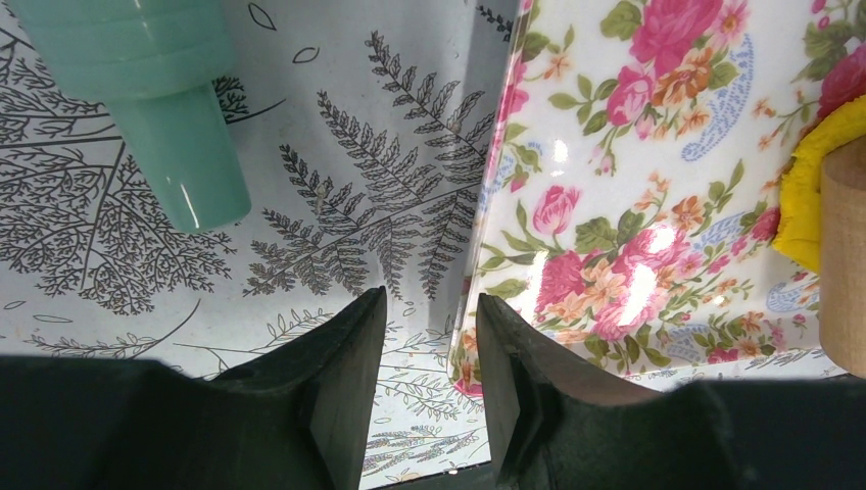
If the arm adds an item to the right end of the row formed by the teal bottle near (x=136, y=53) and the wooden rolling pin, which one does it go next to, the wooden rolling pin or the teal bottle near (x=136, y=53)? -> The wooden rolling pin.
With equal real widths, which would appear narrower in the image: the teal bottle near (x=136, y=53) or the wooden rolling pin? -> The wooden rolling pin.
If we want the wooden rolling pin and the teal bottle near (x=136, y=53) less likely to touch, which way should the wooden rolling pin be nudged sideways in the picture, left or right? -> Right.
